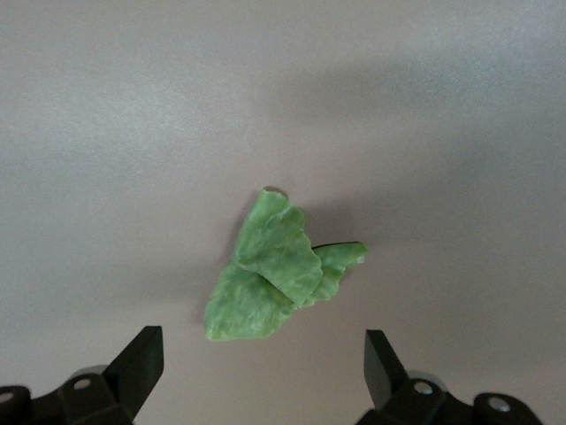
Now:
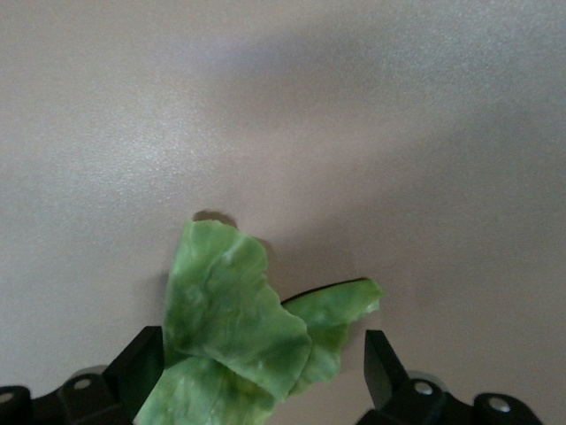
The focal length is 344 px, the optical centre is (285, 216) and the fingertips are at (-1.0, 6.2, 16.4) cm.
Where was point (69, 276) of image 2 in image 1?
[178, 214]
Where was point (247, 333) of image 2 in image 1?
[287, 261]
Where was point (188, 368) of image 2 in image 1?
[244, 280]
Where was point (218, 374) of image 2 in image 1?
[262, 286]
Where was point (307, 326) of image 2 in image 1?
[321, 263]
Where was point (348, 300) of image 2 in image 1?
[347, 252]
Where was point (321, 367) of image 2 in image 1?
[326, 289]
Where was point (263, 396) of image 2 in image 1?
[286, 305]
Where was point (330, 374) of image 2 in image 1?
[331, 293]
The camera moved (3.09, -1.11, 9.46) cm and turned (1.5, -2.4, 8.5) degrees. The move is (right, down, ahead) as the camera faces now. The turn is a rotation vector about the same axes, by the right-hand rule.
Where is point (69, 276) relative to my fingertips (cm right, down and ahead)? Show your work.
In image 1: (178, 214)
Lens distortion: small
Corrected for the turn = (178, 214) rotated by (-1.5, 2.4, -8.5) degrees = (195, 238)
Shift in x = 195 - 69 = 126 px
Pixels from centre = 195 - 285 = -90 px
Depth = (focal length * move right - pixels from centre * move ahead) / shift = (344 * 3.09 - (-90) * 9.46) / 126 = (1062.96 - (-851.4)) / 126 = 1914.36 / 126 = 15.2 cm
Right of the camera ≈ -9.7 cm
Down from the camera ≈ 2.7 cm
Offset = (right, down, depth) - fingertips = (-9.7, 2.7, 15.2) - (-1.0, 6.2, 16.4) = (-8.7, -3.5, -1.2) cm
Between the fingers? no
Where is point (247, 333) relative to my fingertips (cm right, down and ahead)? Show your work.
In image 1: (287, 261)
Lens distortion: small
Corrected for the turn = (287, 261) rotated by (-1.5, 2.4, -8.5) degrees = (309, 268)
Shift in y = 268 - 333 = -65 px
Pixels from centre = 268 - 216 = 52 px
Depth = (focal length * move down - pixels from centre * move ahead) / shift = (344 * (-1.11) - 52 * 9.46) / (-65) = (-381.84 - 491.92) / (-65) = -873.76 / (-65) = 13.4 cm
Right of the camera = (x - centre x) * depth / focal length = (247 - 285) * 13.4 / 344 = -1.5 cm
Down from the camera = (y - centre y) * depth / focal length = (333 - 216) * 13.4 / 344 = 4.6 cm
Offset = (right, down, depth) - fingertips = (-1.5, 4.6, 13.4) - (-1.0, 6.2, 16.4) = (-0.5, -1.6, -3.0) cm
Between the fingers? no
